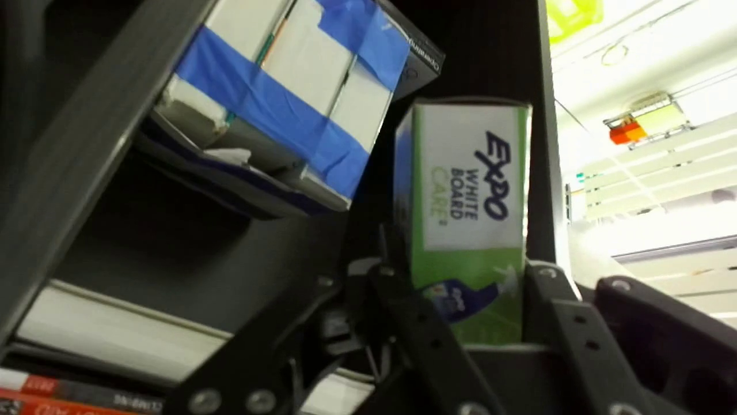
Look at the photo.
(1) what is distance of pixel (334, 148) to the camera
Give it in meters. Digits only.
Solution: 0.379
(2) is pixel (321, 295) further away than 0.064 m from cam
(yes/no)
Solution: yes
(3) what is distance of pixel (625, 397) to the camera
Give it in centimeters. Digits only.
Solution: 7.2
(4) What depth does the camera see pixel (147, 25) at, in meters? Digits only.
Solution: 0.205
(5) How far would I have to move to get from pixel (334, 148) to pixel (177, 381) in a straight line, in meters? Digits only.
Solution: 0.222
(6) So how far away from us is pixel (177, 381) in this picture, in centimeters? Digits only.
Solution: 23.1
